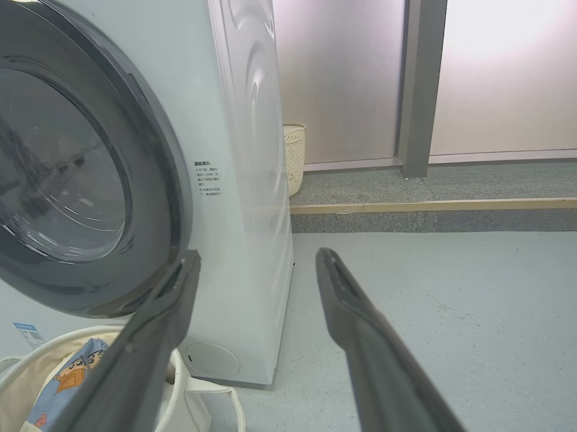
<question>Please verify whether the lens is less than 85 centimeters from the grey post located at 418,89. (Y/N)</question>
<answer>N</answer>
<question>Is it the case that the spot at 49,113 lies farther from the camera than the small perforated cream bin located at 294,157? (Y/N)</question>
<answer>N</answer>
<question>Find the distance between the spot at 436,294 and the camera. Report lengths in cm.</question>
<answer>84.0 centimeters</answer>
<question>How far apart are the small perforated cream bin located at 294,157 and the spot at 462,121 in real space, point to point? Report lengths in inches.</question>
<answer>27.9 inches</answer>
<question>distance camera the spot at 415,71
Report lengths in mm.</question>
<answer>1078 millimeters</answer>
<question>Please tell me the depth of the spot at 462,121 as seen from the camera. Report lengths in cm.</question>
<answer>124.1 centimeters</answer>
